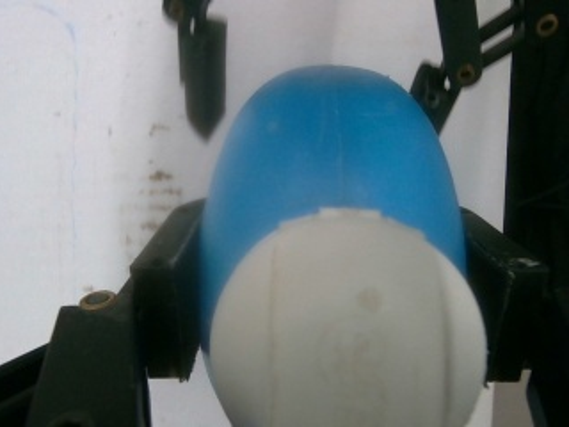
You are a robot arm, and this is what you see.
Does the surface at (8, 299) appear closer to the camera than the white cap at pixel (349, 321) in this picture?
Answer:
No.
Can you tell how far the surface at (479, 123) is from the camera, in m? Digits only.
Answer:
0.262
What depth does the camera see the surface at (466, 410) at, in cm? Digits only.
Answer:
6.1
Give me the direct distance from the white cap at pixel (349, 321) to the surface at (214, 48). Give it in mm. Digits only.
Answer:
109
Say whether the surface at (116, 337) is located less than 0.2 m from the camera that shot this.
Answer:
Yes.
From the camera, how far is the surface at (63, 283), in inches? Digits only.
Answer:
10.6
